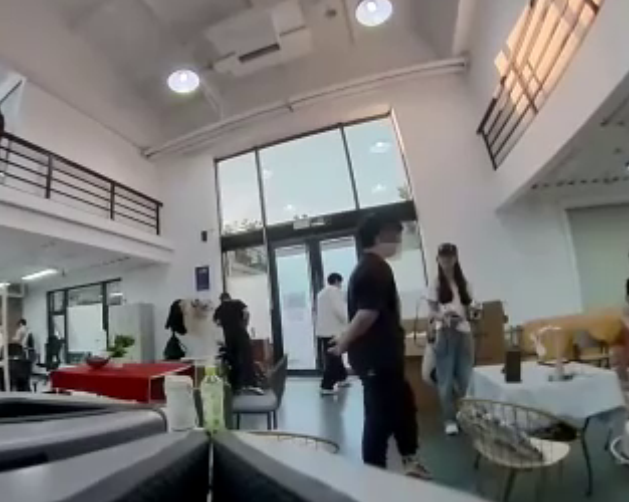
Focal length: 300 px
Q1. whether the spot at pixel (117, 189) is farther from the viewer than the spot at pixel (252, 83)
(yes/no)
A1. No

Q2. whether the spot at pixel (250, 352) is farther from the viewer than the spot at pixel (141, 143)
(yes/no)
A2. No

Q3. Depth to the spot at pixel (77, 328), please. (in metres)
A3. 5.35 meters

Q4. please estimate depth for the spot at pixel (159, 87)
(in metres)
A4. 5.07 meters

Q5. how far the spot at pixel (252, 83) from the spot at pixel (141, 143)
(in metres)
A5. 2.43 meters

Q6. is the spot at pixel (35, 290) closer than 2.8 meters to the camera
(yes/no)
A6. No

Q7. need distance the spot at pixel (117, 189) to the spot at pixel (250, 352)
(in metres)
A7. 3.58 meters

